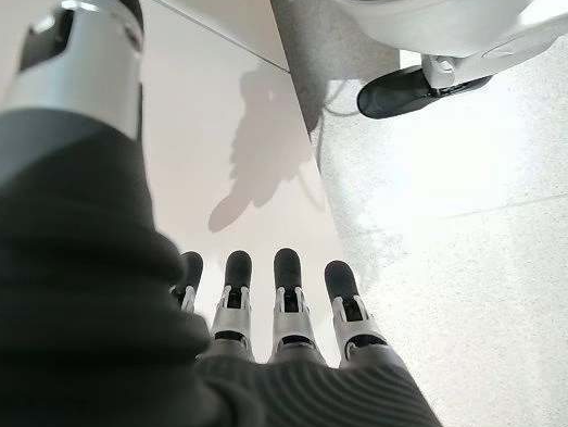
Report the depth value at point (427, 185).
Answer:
594 mm
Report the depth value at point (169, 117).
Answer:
248 mm
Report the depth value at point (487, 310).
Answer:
612 mm
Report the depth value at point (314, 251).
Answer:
498 mm
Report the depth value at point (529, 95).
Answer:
532 mm
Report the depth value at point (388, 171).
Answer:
606 mm
